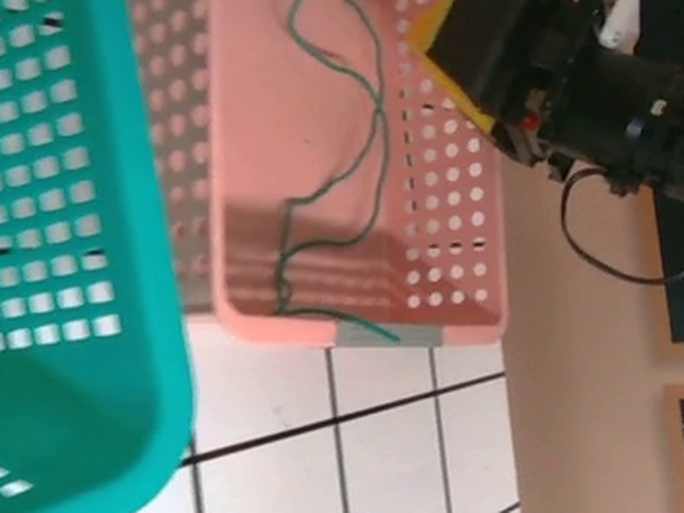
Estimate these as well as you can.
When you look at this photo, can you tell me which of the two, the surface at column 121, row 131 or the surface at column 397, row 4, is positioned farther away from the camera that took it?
surface at column 397, row 4
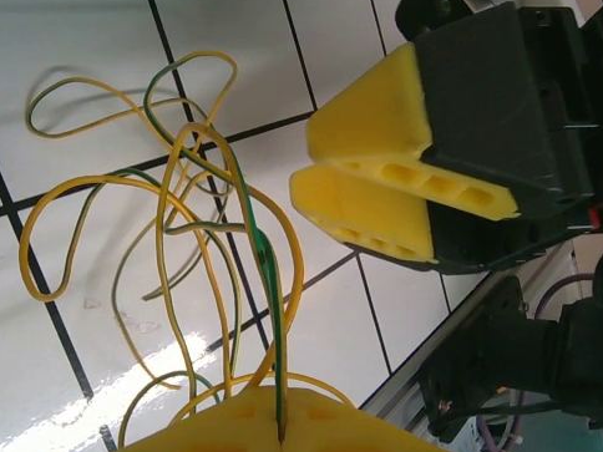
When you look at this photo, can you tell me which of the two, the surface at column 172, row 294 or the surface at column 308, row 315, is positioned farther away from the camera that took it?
surface at column 308, row 315
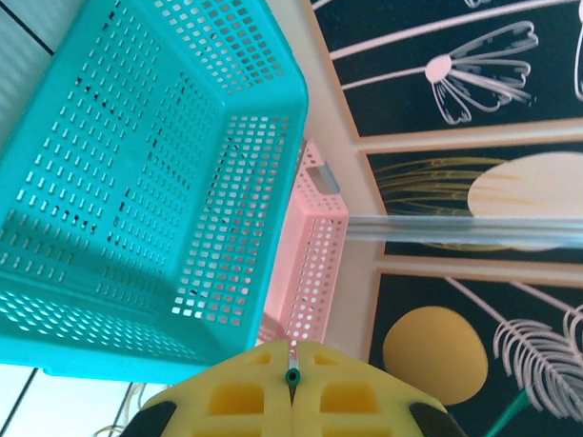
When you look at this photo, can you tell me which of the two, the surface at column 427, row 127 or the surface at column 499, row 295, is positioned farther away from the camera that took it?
surface at column 499, row 295
